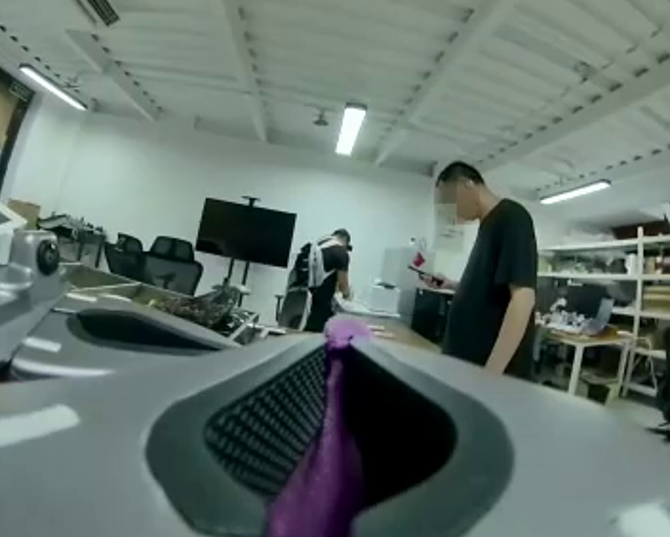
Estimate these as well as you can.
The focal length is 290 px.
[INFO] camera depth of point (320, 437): 11.4 cm
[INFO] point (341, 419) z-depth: 11.8 cm
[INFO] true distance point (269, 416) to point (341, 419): 4.3 cm
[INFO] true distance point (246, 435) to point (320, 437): 4.8 cm
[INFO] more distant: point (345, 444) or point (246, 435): point (345, 444)
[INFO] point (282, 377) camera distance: 9.0 cm
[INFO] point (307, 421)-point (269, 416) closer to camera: point (269, 416)
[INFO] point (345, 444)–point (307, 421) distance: 2.4 cm
